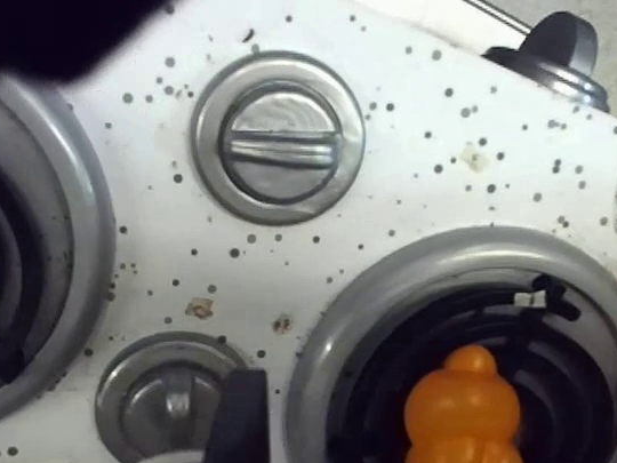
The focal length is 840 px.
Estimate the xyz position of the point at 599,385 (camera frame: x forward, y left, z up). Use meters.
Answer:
(0.290, -0.104, -0.055)

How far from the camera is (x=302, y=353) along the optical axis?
0.934ft

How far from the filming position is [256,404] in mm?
139

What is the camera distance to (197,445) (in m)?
0.277

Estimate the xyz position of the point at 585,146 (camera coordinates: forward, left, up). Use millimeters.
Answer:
(290, -96, 29)

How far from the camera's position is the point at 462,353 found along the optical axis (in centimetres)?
27.3

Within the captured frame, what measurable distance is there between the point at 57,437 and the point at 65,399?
14 mm

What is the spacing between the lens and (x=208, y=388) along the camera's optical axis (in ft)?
0.896

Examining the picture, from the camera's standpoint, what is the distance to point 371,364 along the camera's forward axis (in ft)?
0.911

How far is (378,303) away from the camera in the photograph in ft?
0.911

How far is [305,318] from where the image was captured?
28.4 centimetres

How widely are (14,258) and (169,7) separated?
0.288ft

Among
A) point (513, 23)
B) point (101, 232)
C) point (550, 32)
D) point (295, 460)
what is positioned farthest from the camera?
point (513, 23)

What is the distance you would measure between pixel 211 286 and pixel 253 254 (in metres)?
0.017

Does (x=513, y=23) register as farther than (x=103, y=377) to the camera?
Yes

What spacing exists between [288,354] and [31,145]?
0.346ft

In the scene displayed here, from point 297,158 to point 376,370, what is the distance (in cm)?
7.5

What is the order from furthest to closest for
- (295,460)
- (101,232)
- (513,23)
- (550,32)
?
(513,23) > (550,32) > (295,460) > (101,232)

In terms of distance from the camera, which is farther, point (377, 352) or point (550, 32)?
point (550, 32)

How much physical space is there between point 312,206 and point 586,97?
4.61 inches

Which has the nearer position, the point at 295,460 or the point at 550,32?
the point at 295,460

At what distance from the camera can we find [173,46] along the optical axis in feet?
0.860

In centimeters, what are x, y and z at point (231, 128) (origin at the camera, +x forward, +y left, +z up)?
(26.6, 2.4, 3.1)
